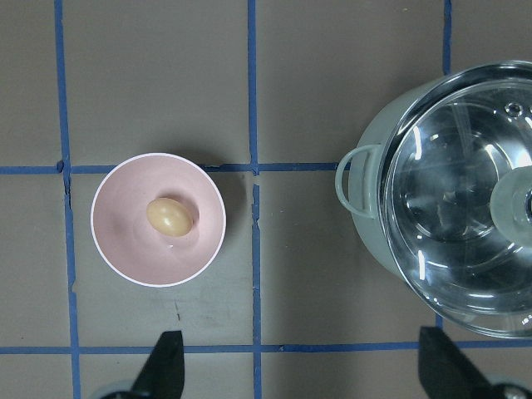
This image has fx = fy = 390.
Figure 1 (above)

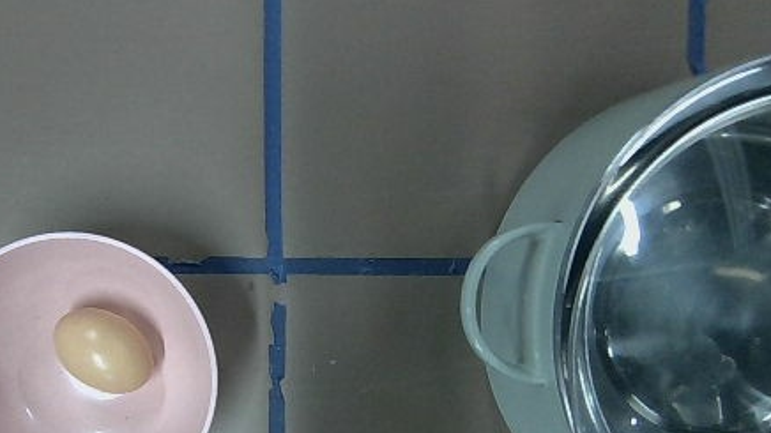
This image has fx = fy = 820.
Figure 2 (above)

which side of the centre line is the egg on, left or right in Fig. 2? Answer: left
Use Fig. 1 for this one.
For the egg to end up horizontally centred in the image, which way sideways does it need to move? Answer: right
